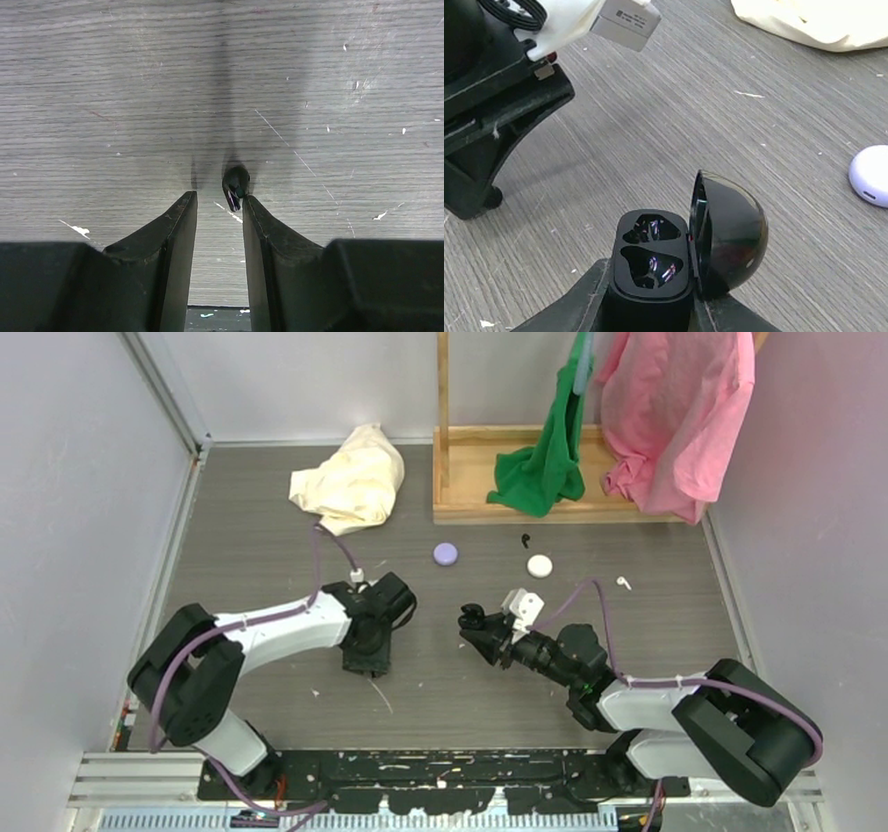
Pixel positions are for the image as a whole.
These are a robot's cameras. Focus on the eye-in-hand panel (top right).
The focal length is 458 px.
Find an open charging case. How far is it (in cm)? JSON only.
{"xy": [646, 321], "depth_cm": 10.9}
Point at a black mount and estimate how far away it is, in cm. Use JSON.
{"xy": [447, 100], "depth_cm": 20.6}
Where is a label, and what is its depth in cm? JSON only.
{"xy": [626, 16], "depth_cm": 23.4}
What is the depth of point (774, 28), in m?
0.432
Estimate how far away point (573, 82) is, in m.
0.392
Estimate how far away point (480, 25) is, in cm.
20.9
